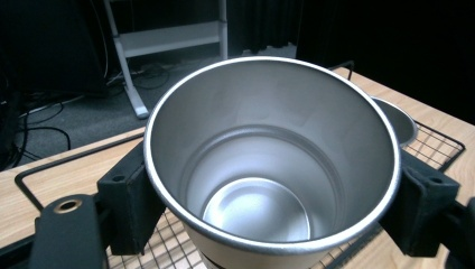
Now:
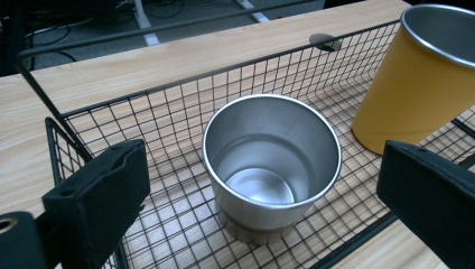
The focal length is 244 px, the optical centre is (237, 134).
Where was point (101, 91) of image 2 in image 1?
[86, 177]
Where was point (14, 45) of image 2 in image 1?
[8, 126]
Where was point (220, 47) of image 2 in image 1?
hidden
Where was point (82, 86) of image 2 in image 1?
[69, 174]
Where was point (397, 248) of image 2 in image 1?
out of view
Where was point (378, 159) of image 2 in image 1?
hidden
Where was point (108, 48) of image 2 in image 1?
[99, 120]
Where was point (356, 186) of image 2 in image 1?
hidden
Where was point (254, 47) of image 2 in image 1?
hidden
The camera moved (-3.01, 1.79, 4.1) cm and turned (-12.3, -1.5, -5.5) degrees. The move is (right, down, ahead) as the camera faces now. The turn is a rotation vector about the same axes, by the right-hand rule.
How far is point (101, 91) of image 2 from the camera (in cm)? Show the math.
Match in image 1: (86, 177)
Lens distortion: small
Without the rotation = (86, 177) rotated by (12.3, 1.5, 5.5) degrees = (95, 110)
Shift in y = 110 - 91 = 19 px
Pixels from centre = 110 - 134 = -24 px
Depth = (focal length * move down - pixels from centre * move ahead) / shift = (244 * 1.79 - (-24) * 4.1) / 19 = (436.76 - (-98.4)) / 19 = 535.16 / 19 = 28.2 cm
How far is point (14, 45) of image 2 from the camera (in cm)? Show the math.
Match in image 1: (8, 126)
Lens distortion: small
Without the rotation = (8, 126) rotated by (12.3, 1.5, 5.5) degrees = (15, 51)
Shift in y = 51 - 45 = 6 px, too small to triangulate
Estimated depth ~ 115.0 cm
